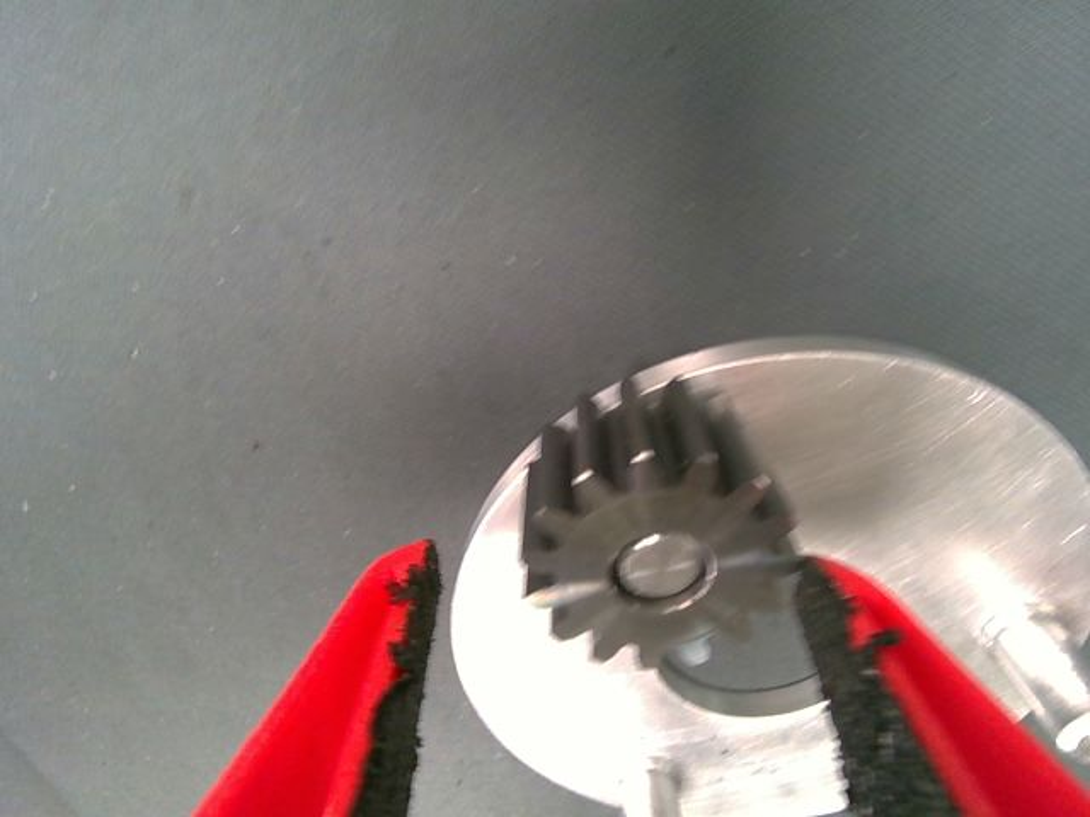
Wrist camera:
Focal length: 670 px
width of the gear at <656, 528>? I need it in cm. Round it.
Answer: Around 4 centimetres across.
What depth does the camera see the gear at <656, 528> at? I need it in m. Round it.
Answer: Roughly 0.10 metres.
